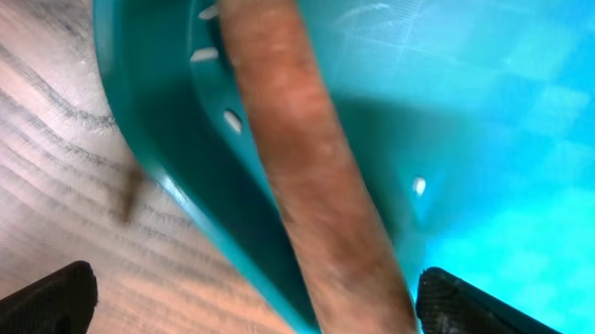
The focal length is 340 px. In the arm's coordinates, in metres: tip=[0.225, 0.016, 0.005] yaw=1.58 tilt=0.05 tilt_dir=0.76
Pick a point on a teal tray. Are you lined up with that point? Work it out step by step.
Teal tray: at (454, 47)
Where the gripper would land: (254, 281)
Gap right in the picture ≈ 0.048 m
Gap up in the picture ≈ 0.062 m
Picture right, in the arm's axes = (cos(yaw), sin(yaw)) = (cos(1.58), sin(1.58)) = (-0.009, 1.000)
Picture up, in the arm's axes = (-sin(yaw), cos(yaw)) = (-1.000, -0.009)
Move = gap right × picture right + gap up × picture up = 0.048 × (-0.009, 1.000) + 0.062 × (-1.000, -0.009) = (-0.062, 0.047) m
Target = tip + move = (0.225, 0.016) + (-0.062, 0.047) = (0.163, 0.063) m
Length of the move = √((-0.062)² + 0.047²) = 0.078 m
Lined up (within 0.02 m)? 0.078 ≥ 0.02, so no
